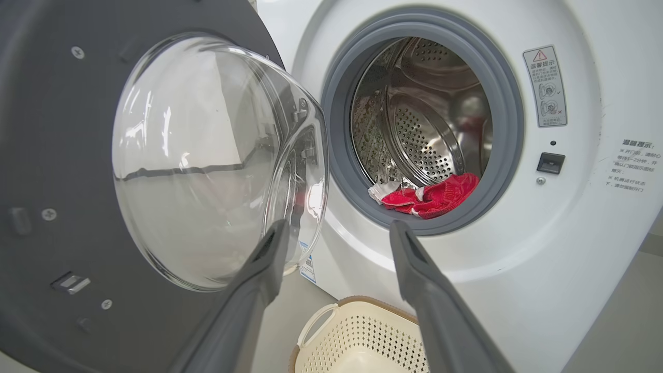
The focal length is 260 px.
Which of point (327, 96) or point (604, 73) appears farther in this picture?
point (327, 96)

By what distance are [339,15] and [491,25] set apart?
21.9 cm

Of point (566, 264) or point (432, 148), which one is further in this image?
point (432, 148)

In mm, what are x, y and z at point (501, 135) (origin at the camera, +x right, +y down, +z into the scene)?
(208, -62, 300)

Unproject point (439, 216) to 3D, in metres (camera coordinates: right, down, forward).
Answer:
(0.174, 0.048, 0.398)

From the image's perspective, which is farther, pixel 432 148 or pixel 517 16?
pixel 432 148

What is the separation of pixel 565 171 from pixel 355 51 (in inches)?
12.51

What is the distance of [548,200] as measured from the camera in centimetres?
29.1

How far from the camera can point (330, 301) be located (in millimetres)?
685

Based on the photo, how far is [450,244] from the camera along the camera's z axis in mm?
403

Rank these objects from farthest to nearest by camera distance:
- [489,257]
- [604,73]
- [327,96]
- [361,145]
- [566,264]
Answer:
1. [361,145]
2. [327,96]
3. [489,257]
4. [566,264]
5. [604,73]

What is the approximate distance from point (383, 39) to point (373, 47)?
0.113ft

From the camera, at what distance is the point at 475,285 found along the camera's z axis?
1.230 feet

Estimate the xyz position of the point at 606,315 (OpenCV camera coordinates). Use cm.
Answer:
(32.2, 15.0, 27.2)

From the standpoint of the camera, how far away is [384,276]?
506 mm

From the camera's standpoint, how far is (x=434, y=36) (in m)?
0.308

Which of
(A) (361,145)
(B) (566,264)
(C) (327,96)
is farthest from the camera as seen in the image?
(A) (361,145)

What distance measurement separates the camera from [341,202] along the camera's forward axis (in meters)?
0.543

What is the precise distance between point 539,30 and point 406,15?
0.151 metres

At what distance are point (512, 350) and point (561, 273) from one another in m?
0.165

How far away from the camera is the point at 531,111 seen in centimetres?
27.4

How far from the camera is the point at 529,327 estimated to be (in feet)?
1.115

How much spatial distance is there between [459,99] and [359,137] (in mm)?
270
